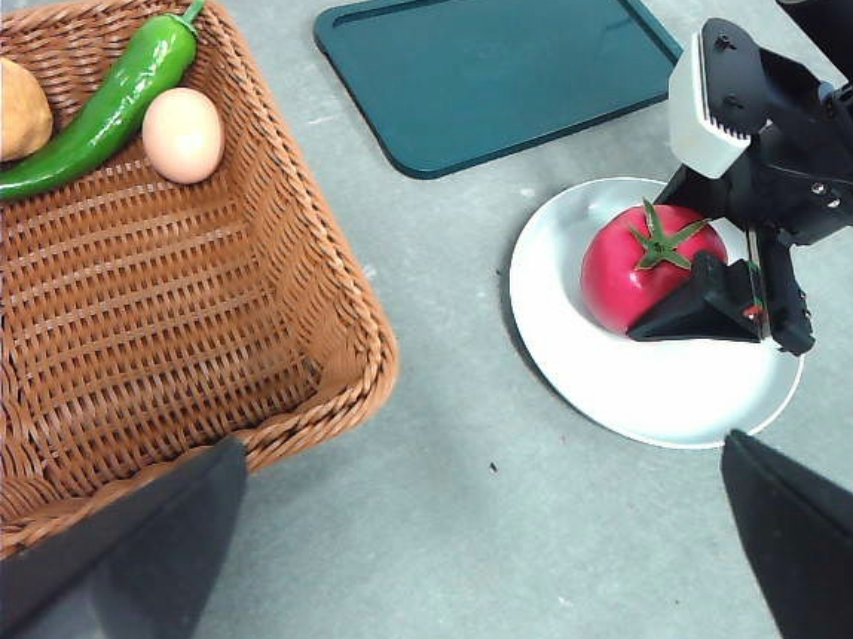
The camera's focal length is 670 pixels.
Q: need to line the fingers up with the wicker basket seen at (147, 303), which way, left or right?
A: Left.
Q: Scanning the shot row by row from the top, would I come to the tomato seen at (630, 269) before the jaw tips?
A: Yes.
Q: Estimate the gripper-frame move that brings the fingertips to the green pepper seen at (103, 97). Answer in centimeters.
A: 21.7cm to the left, 3.9cm up and 29.0cm forward.
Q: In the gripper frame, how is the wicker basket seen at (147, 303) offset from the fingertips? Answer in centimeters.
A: 18.2cm to the left, 6.2cm down and 23.2cm forward.
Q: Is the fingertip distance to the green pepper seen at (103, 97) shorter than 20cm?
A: No.
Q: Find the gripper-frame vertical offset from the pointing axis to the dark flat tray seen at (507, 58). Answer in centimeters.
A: 5.6cm up.
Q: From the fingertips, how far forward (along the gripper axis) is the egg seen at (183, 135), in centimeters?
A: 27.6cm.
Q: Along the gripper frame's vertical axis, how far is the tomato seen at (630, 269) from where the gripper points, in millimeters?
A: 47mm down.
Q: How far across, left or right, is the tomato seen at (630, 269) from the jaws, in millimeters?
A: 77mm to the right.
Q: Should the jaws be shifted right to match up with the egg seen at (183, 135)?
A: No.
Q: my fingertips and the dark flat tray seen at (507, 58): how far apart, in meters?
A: 0.448m.
